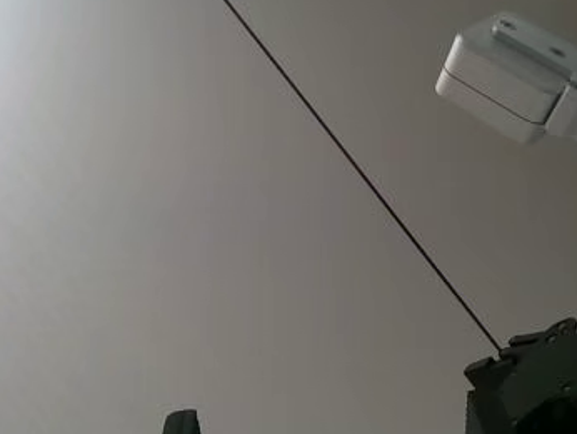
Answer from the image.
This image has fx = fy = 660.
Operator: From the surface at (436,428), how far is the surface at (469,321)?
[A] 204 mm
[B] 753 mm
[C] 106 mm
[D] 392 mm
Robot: [C]
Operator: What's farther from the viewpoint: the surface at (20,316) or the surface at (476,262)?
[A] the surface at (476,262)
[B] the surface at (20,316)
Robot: [A]
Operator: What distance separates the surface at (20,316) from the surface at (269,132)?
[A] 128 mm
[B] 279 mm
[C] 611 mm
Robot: [B]
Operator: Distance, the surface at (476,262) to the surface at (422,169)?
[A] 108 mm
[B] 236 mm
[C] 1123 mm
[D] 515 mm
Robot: [A]
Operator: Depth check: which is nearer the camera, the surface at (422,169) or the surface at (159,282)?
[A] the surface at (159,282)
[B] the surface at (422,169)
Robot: [A]
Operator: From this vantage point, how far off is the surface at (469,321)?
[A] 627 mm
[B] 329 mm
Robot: [A]
